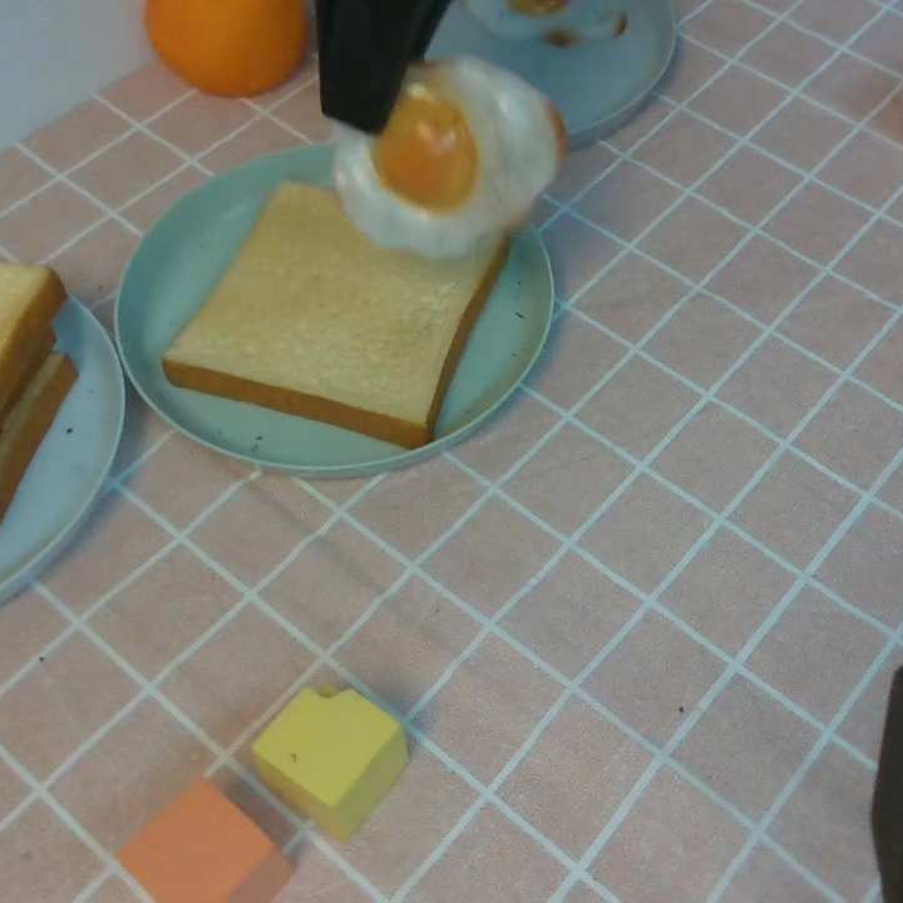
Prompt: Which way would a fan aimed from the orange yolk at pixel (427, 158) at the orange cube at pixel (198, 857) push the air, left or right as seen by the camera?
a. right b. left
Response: b

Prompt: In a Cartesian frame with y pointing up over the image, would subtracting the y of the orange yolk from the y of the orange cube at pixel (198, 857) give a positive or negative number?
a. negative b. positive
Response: a

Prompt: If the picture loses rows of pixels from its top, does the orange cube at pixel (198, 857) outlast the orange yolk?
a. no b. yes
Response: b

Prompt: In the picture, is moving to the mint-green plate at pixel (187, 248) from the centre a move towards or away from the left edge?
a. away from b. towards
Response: b

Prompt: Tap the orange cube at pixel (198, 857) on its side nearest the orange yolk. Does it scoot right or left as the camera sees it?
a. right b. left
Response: b

